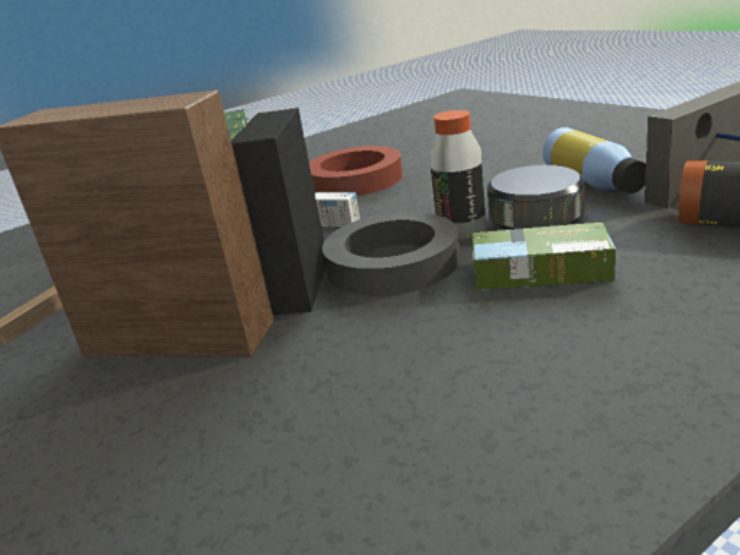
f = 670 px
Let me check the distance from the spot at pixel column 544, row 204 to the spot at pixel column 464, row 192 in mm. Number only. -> 67
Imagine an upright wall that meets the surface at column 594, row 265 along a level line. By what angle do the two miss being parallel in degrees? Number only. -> 0
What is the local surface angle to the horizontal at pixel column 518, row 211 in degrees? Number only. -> 90
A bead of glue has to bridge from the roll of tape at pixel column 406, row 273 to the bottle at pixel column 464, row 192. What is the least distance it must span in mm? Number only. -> 6
